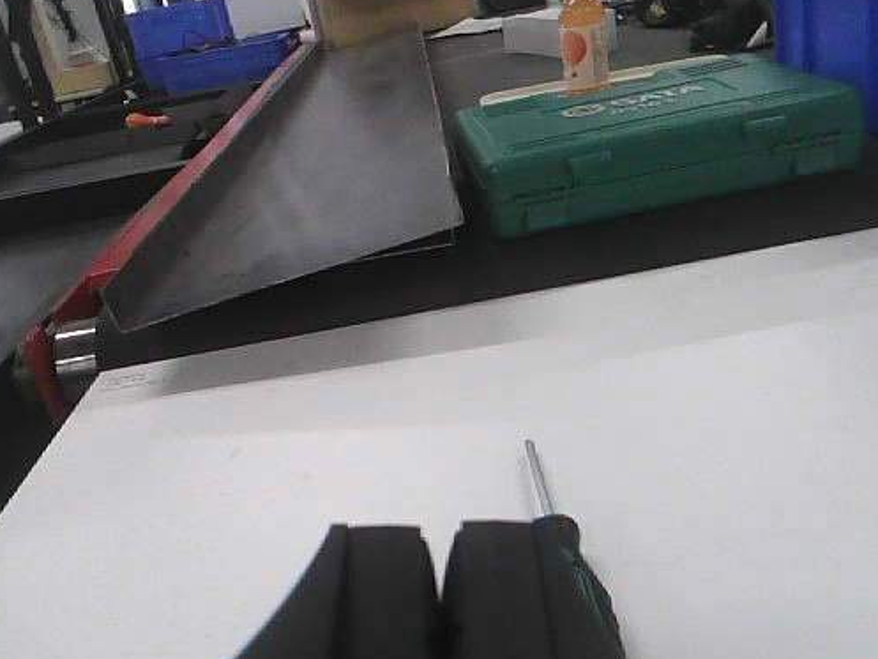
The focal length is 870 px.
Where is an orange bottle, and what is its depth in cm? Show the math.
Location: (583, 16)
Edges: (560, 35), (606, 34)
Span in pixels = √((606 - 560)² + (35 - 34)²) = 46 px
Real span ≈ 6.2 cm
Depth = focal length × real span / span in pixels = 870 × 6.2 / 46 = 117.3 cm
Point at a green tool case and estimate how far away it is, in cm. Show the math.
Location: (716, 126)
Edges: (472, 175), (860, 96)
Span in pixels = √((860 - 472)² + (175 - 96)²) = 396 px
Real span ≈ 34.0 cm
Depth = focal length × real span / span in pixels = 870 × 34.0 / 396 = 74.7 cm
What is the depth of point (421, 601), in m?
0.097
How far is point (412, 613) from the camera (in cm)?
9.5
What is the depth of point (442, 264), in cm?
78.9
